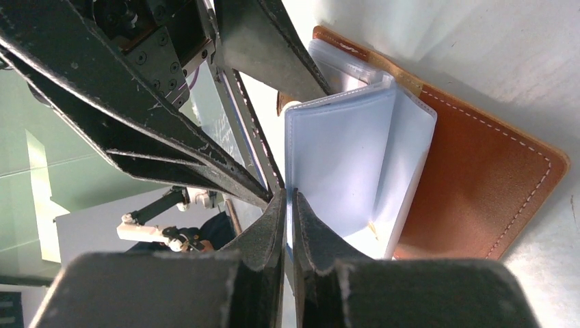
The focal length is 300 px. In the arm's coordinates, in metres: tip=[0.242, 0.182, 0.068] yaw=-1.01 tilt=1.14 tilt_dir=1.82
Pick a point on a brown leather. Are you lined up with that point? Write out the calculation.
Brown leather: at (494, 171)
Where the gripper would land if it went straight down: (318, 188)
Gap right in the picture ≈ 0.058 m
Gap up in the picture ≈ 0.037 m
Picture right, in the arm's axes = (cos(yaw), sin(yaw)) = (cos(-1.01), sin(-1.01)) = (0.532, -0.847)
Picture up, in the arm's axes = (-sin(yaw), cos(yaw)) = (0.847, 0.532)
Move = gap right · picture right + gap up · picture up = 0.058 · (0.532, -0.847) + 0.037 · (0.847, 0.532) = (0.062, -0.029) m
New position = tip + move = (0.242, 0.182) + (0.062, -0.029) = (0.304, 0.153) m
Distance to move = √(0.062² + (-0.029)²) = 0.068 m
Lined up (within 0.02 m)? 0.068 ≥ 0.02, so no
